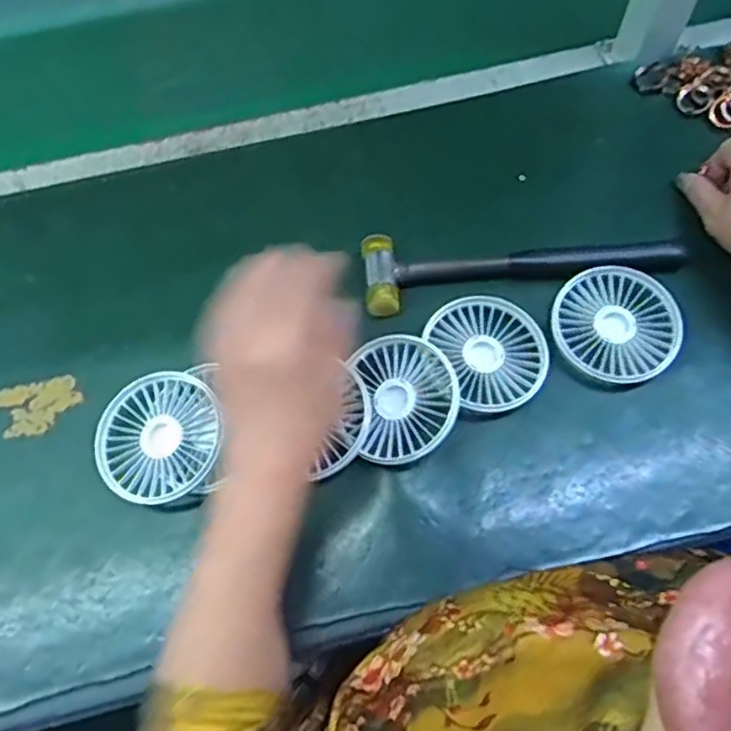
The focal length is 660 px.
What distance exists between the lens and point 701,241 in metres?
0.50

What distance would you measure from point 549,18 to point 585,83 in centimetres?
11.4

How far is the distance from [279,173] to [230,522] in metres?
0.30

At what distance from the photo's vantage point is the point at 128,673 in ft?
1.33

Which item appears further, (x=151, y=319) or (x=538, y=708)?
(x=151, y=319)

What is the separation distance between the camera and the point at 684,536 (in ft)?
1.38

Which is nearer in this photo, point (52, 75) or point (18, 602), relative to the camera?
point (18, 602)

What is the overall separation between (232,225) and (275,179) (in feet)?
0.18

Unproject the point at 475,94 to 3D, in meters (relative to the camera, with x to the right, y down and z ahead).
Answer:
(0.096, -0.237, 0.581)

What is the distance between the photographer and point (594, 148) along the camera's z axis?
555mm

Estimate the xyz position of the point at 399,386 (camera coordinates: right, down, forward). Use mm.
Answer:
(23, 14, 454)

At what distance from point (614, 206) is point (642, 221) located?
25 millimetres

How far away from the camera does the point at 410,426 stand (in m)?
0.45

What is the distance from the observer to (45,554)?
0.43m

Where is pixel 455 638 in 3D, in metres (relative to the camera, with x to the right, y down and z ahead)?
(0.043, 0.128, 0.312)

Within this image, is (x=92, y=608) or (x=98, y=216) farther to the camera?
(x=98, y=216)

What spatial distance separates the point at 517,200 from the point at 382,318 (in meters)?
0.16

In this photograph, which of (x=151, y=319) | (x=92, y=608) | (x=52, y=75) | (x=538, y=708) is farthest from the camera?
(x=52, y=75)

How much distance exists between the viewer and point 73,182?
55.4 centimetres

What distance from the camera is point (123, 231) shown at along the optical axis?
53.0 centimetres

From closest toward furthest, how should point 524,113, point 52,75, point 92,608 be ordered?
point 92,608
point 524,113
point 52,75

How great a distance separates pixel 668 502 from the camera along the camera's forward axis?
43.2cm

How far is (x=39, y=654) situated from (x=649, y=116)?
612 mm
